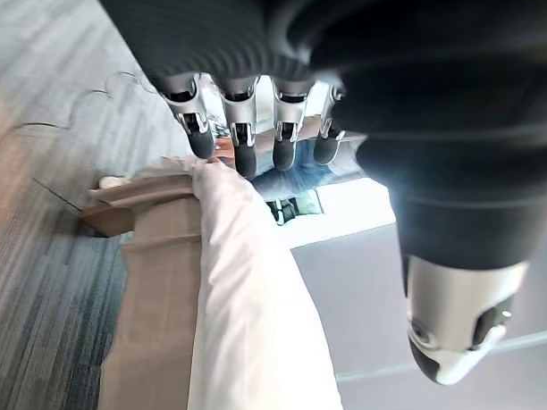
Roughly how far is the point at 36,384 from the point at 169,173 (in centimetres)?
58.1

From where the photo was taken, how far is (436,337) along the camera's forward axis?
0.090m

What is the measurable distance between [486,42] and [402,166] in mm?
27

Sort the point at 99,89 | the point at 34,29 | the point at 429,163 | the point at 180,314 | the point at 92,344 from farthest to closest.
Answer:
the point at 99,89, the point at 34,29, the point at 92,344, the point at 180,314, the point at 429,163

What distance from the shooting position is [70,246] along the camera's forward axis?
2.592ft

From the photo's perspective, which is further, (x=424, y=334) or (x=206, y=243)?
(x=206, y=243)

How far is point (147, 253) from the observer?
642 millimetres

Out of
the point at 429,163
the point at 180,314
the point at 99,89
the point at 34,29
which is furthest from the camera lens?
the point at 99,89

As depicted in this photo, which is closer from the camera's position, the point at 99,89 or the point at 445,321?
the point at 445,321

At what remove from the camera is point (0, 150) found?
70.8 cm

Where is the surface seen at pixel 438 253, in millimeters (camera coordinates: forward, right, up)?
(71, 43, -13)

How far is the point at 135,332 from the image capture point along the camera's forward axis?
561 mm

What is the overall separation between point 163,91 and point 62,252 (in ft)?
2.786

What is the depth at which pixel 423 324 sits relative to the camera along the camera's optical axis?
0.091 metres

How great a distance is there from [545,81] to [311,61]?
4.5 cm

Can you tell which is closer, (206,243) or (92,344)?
(206,243)

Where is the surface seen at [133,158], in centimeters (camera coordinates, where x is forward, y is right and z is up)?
(126.0, -60.6, 19.9)

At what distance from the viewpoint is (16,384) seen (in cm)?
56.9

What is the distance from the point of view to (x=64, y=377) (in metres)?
0.658

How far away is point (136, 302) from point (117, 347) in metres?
0.089

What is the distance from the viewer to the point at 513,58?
4.8 cm

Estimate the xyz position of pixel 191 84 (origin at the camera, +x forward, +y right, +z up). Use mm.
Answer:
(114, -32, 47)

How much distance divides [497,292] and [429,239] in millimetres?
24
